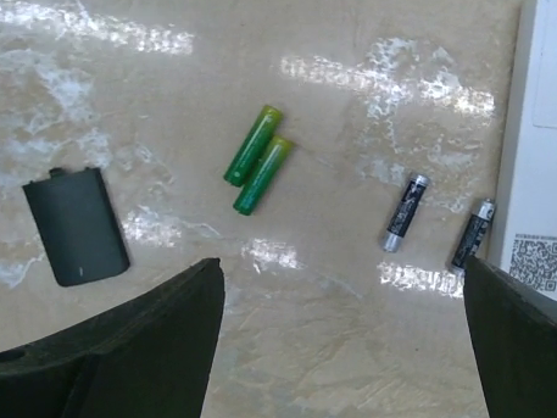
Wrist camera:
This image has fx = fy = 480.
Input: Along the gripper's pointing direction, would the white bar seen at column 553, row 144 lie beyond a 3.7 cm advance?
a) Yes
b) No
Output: a) Yes
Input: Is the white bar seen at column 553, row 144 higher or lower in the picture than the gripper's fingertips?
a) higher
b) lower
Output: a) higher
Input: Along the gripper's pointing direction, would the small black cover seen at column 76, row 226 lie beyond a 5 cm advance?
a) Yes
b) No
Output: a) Yes
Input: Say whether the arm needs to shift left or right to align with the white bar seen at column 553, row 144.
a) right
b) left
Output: a) right
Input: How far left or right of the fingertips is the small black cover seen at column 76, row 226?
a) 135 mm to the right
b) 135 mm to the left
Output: b) 135 mm to the left
